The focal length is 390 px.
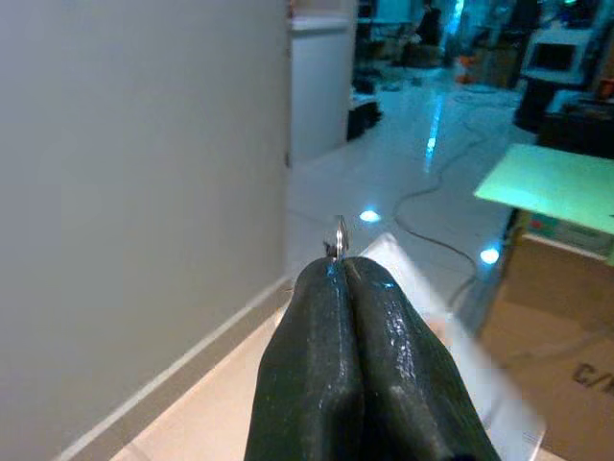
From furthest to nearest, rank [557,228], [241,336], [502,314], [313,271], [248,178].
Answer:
[241,336]
[248,178]
[502,314]
[557,228]
[313,271]

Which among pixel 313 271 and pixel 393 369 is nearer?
pixel 393 369

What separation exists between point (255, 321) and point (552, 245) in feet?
2.65

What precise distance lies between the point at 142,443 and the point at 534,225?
930 millimetres

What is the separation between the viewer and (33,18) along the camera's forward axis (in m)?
0.48

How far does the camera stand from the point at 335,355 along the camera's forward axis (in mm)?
61

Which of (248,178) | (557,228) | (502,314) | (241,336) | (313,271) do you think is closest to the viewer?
(313,271)

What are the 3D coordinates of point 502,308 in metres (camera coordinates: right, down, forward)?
(0.387, 0.158, 0.792)

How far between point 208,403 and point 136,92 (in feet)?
2.39

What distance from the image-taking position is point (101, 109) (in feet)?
1.94

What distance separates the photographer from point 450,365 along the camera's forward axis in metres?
0.06

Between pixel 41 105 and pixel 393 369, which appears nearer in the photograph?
pixel 393 369

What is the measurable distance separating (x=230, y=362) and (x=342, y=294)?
1076mm

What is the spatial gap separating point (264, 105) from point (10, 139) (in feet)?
1.68

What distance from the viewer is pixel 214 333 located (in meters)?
1.03

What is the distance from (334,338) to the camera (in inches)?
2.51

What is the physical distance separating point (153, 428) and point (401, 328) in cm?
101.5

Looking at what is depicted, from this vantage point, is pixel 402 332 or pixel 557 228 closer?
pixel 402 332

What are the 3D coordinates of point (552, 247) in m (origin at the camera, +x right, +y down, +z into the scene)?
(0.415, 0.028, 0.671)

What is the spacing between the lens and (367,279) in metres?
0.08

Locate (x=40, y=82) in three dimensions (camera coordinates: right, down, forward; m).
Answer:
(-0.361, -0.198, 0.514)

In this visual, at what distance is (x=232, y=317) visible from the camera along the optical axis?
108.7 cm

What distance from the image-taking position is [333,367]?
59 mm
